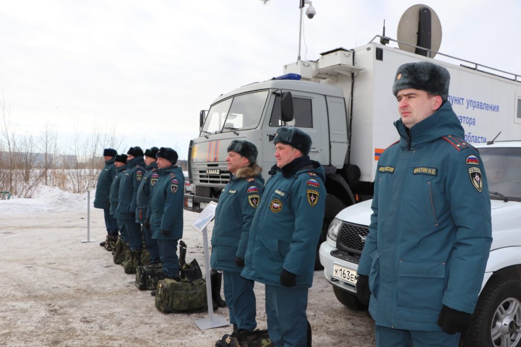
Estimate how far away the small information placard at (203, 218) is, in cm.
412.1
